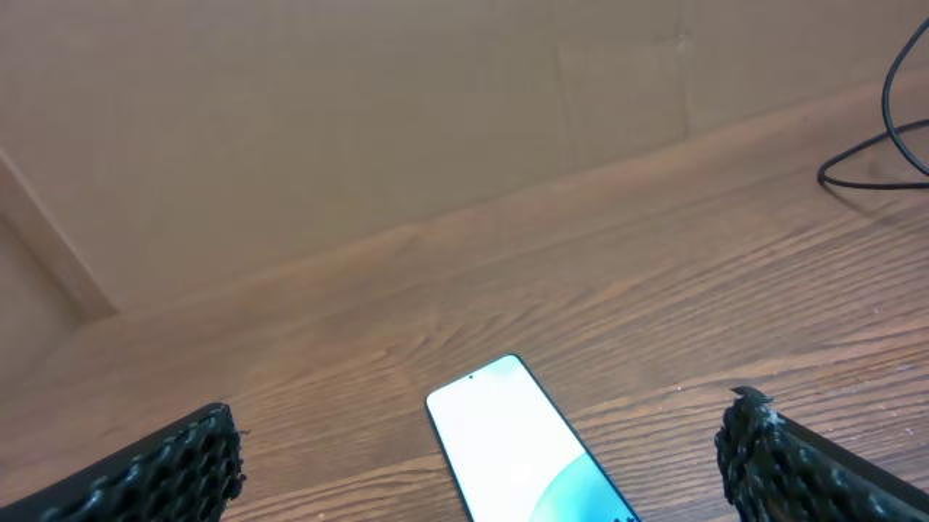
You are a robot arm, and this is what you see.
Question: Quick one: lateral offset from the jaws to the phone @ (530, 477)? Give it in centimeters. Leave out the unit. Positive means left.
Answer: -3.6

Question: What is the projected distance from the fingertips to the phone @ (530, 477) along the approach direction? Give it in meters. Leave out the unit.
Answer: 0.109

